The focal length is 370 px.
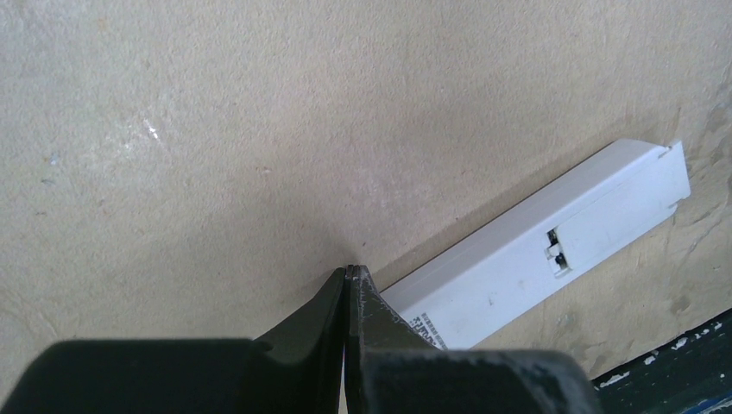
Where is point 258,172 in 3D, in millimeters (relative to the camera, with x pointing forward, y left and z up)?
(131, 40, 13)

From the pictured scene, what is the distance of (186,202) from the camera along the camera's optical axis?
5.04 inches

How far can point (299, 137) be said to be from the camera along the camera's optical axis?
5.10 inches

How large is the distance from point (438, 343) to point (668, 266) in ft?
0.462

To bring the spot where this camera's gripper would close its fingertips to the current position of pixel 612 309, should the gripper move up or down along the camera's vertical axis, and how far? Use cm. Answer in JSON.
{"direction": "down", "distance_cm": 2.8}

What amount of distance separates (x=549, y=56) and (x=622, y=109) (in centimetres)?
4.5

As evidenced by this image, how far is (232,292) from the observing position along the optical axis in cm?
14.3

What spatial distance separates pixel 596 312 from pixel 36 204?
9.62 inches

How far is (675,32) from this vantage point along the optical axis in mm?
149

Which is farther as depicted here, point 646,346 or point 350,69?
point 646,346

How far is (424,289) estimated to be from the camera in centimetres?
14.3

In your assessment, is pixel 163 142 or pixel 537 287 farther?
pixel 537 287

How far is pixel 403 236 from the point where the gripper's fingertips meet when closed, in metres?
0.025

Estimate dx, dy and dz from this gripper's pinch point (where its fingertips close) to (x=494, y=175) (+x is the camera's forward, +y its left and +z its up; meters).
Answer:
(0.004, -0.058, 0.039)

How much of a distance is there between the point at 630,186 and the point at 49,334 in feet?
0.736

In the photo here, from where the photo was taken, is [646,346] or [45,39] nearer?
[45,39]

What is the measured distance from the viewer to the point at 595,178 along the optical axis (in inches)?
5.71

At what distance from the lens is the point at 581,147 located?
0.157 meters

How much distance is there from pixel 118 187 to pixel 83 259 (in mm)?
29

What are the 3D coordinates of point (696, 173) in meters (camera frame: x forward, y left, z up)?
(0.177, -0.157, 0.018)

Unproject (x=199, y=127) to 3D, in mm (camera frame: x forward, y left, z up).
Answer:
(121, 57, 27)

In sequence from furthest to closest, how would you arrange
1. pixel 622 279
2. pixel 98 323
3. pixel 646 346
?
pixel 646 346
pixel 622 279
pixel 98 323

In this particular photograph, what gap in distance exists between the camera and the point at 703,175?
0.586ft

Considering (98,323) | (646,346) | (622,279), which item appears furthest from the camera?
(646,346)

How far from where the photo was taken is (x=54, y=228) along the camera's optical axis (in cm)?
12.1

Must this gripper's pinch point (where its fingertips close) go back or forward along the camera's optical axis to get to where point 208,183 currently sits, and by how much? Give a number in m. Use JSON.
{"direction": "back", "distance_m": 0.021}

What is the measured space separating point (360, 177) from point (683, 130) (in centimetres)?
15.0
